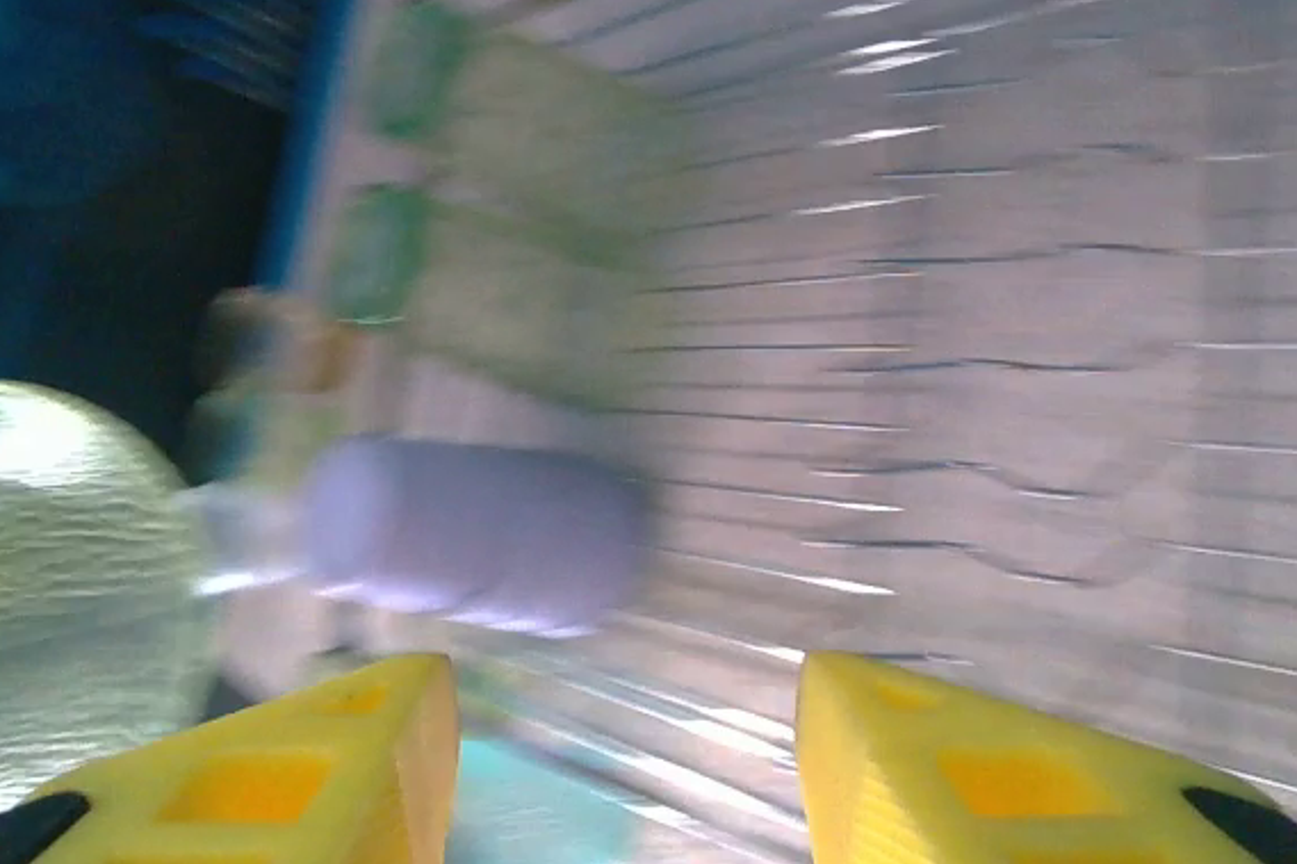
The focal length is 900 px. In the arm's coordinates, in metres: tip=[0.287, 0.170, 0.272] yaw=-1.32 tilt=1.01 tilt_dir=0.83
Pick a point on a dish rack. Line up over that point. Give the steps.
Dish rack: pixel (985, 416)
Where the gripper would land: (1176, 676)
Error right in the image ~ -0.046 m
Error up in the image ~ 0.093 m
Image right, in the arm's axes = (cos(yaw), sin(yaw)) = (cos(-1.32), sin(-1.32)) = (0.248, -0.969)
Image up, in the arm's axes = (-sin(yaw), cos(yaw)) = (0.969, 0.248)
Move = error right * image right + error up * image up = -0.046 * (0.248, -0.969) + 0.093 * (0.969, 0.248) = (0.079, 0.068) m
Goal = tip + move = (0.287, 0.170) + (0.079, 0.068) = (0.366, 0.238) m
Length of the move = sqrt(0.079**2 + 0.068**2) = 0.104 m
Lined up before the move (within 0.02 m)? 0.104 >= 0.02, so no
